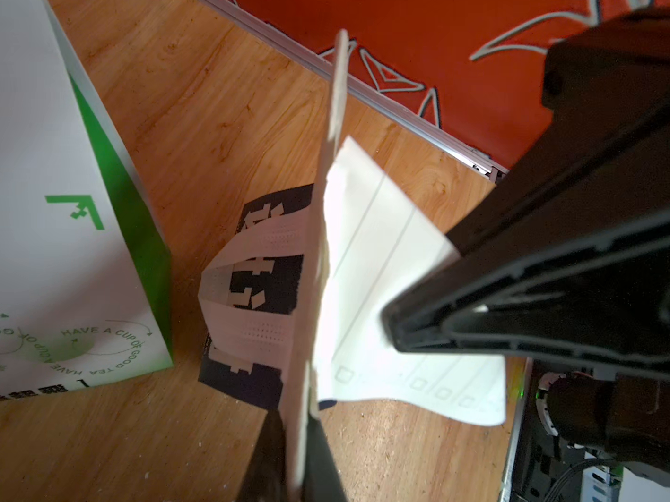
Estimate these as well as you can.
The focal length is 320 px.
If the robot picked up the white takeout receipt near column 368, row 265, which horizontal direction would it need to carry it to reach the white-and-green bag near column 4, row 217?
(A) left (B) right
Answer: A
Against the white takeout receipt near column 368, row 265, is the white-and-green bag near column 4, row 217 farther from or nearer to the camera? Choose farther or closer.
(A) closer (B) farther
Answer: B
